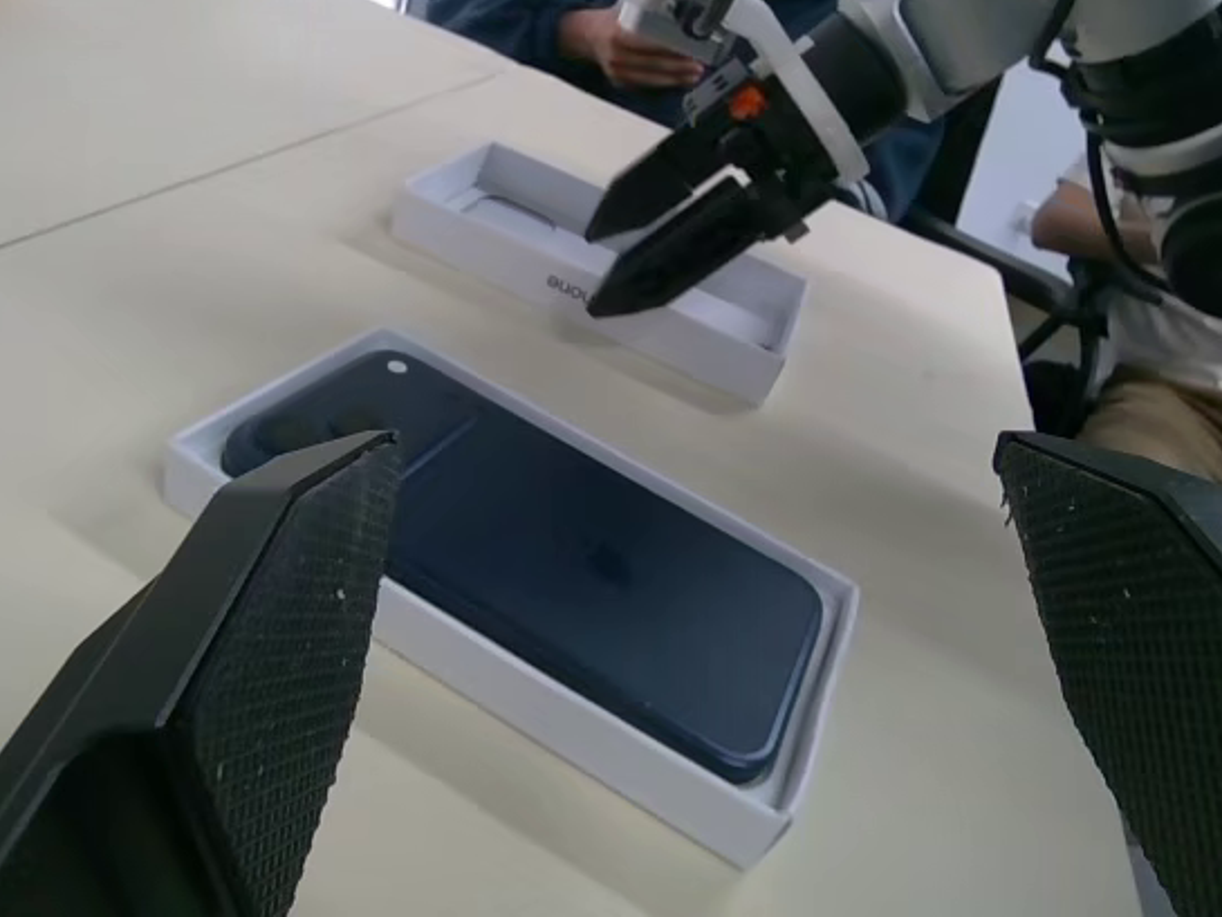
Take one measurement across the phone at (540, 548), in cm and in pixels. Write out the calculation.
Physical span ≈ 16.1 cm
Edges: (285, 401), (798, 697)
Span in the image = sqrt((798 - 285)^2 + (697 - 401)^2) = 592 px
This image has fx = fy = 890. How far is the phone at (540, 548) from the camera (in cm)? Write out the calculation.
Distance = focal length * physical span / span in the image = 890 * 16.1 / 592 = 24.2 cm
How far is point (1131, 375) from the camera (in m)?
1.21
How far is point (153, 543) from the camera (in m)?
0.22
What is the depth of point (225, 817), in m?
0.06
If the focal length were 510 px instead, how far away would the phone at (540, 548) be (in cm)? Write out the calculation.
Distance = focal length * physical span / span in the image = 510 * 16.1 / 592 = 13.9 cm
